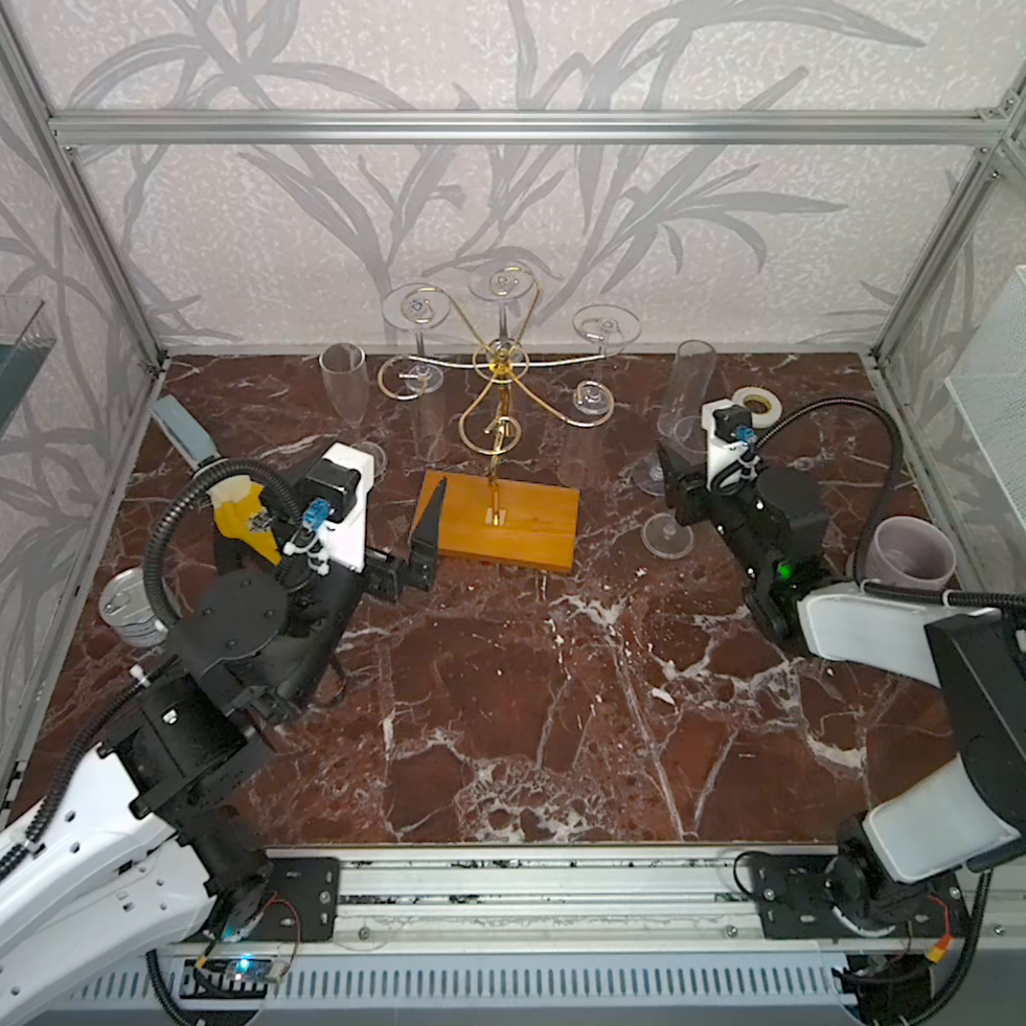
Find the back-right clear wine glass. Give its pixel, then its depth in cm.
(607, 327), 80.2 cm
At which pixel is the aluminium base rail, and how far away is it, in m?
(473, 899), 0.767 m
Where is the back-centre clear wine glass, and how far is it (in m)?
(508, 285), 0.826 m
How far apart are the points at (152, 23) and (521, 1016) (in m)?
1.098
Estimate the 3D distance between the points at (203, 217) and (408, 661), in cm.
67.3
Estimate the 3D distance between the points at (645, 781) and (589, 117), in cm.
78.6
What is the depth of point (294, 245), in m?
1.127
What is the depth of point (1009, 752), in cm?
46.1
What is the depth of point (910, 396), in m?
1.229
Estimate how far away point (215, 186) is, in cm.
105.3
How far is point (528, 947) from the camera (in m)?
0.728
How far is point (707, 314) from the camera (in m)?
1.244
